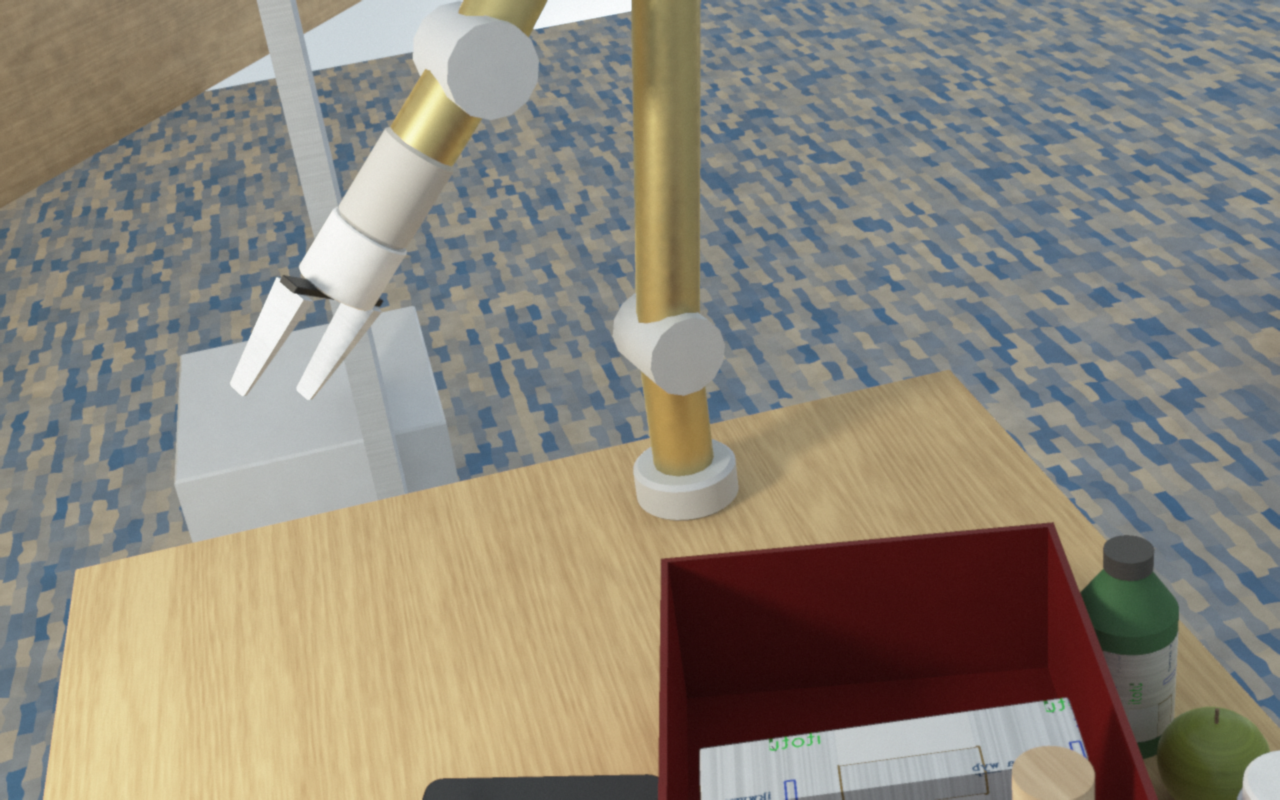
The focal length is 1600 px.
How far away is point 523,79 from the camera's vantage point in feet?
3.529

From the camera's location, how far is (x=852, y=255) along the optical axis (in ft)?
11.093

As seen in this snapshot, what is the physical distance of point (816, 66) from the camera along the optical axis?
14.813ft

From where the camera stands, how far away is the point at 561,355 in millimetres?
3144

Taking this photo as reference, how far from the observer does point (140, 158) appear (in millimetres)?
4551

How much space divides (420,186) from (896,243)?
2424 mm

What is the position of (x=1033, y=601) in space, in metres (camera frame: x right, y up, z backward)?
(0.265, -0.136, -1.075)

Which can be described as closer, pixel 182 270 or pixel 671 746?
pixel 671 746

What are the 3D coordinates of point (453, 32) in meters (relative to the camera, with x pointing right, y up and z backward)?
(-0.123, 0.243, -1.058)

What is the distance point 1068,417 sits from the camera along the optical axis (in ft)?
8.879

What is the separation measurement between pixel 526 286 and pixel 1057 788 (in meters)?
2.914

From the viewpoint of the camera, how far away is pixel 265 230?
3935 mm

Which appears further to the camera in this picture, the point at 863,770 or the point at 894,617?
the point at 894,617

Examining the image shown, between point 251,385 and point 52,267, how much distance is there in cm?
303.3

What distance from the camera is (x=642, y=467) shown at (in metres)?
1.338

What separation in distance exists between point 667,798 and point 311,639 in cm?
45.8

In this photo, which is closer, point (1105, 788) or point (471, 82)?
point (1105, 788)

